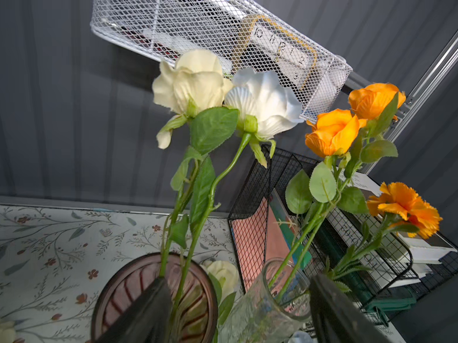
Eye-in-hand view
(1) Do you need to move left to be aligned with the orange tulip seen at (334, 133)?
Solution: No
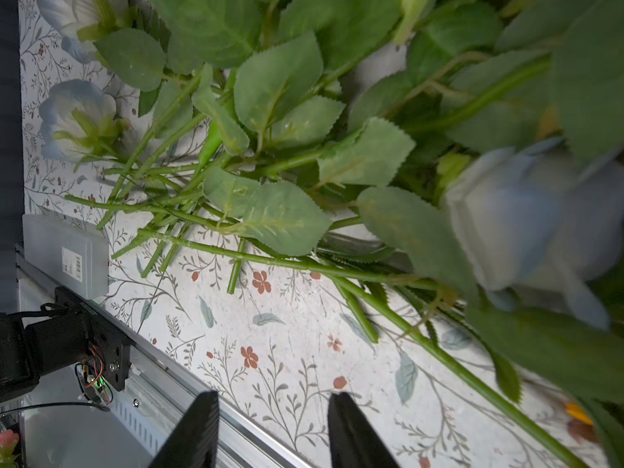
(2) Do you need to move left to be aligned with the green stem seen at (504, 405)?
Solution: No
